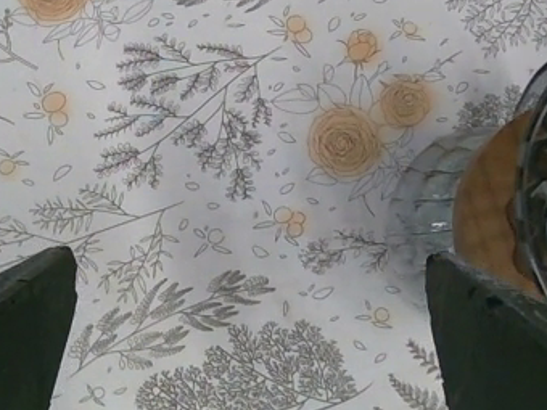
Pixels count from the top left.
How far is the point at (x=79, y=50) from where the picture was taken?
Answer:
approximately 337 millimeters
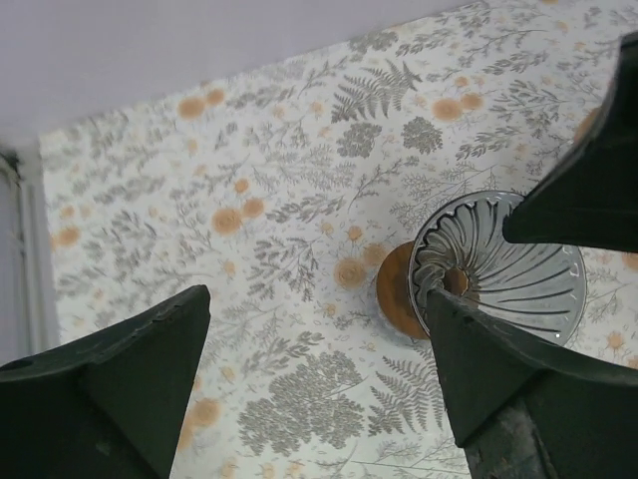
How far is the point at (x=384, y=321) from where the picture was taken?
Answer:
approximately 478 millimeters
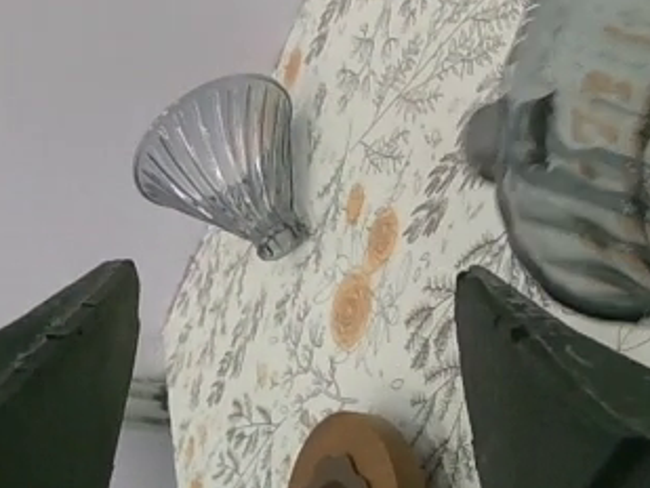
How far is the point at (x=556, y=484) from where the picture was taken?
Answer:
approximately 95 millimeters
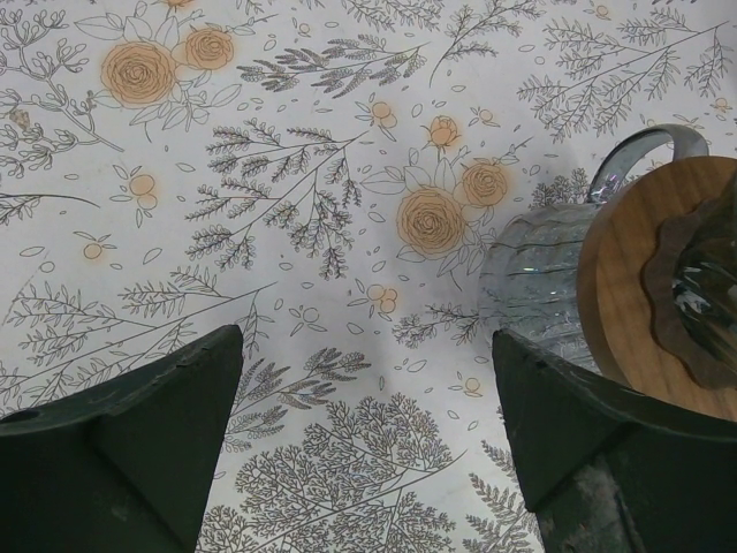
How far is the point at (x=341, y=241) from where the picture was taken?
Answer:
approximately 246 millimeters
